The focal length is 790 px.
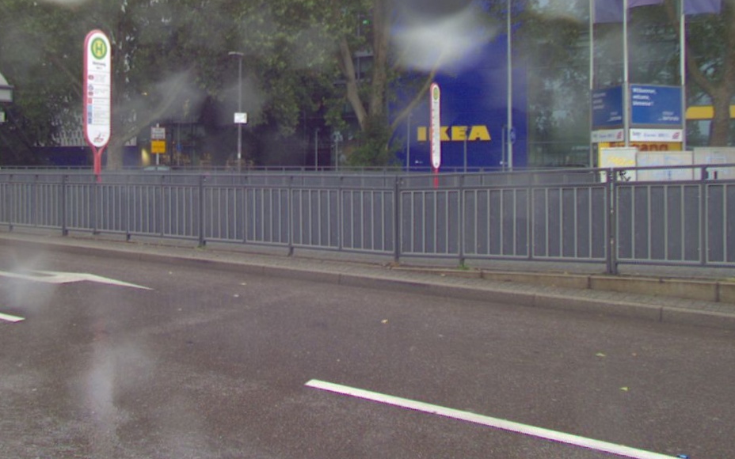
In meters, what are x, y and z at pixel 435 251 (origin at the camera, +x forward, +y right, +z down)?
(8.66, 0.67, 0.21)

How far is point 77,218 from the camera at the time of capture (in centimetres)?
1138

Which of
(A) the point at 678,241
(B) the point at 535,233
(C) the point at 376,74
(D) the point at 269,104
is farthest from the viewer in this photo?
(D) the point at 269,104

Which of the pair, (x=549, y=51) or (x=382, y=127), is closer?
(x=382, y=127)

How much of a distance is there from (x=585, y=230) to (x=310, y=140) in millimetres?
61166

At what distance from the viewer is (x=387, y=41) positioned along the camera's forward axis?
3600 cm

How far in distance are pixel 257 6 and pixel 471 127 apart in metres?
31.1

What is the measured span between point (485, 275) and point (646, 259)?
141 centimetres

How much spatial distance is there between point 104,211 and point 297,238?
136 inches

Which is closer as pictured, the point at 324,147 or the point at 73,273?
the point at 73,273

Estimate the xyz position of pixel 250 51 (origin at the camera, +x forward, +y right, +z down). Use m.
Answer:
(38.12, -5.71, -8.47)

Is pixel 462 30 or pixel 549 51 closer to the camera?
pixel 462 30

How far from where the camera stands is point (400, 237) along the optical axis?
347 inches

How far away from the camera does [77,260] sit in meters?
10.3

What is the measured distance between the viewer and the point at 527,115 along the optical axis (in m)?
59.0

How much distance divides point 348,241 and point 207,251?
203 centimetres

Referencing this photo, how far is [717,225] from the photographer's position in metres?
7.40

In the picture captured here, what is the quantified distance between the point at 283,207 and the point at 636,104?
24.7 m

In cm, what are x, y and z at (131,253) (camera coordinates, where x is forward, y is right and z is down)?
(1004, -306, 34)

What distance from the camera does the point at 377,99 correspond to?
36511mm

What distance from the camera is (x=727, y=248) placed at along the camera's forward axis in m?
7.40

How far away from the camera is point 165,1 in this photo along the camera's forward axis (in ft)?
145

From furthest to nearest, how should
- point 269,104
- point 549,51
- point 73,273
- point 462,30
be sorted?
point 269,104 → point 549,51 → point 462,30 → point 73,273
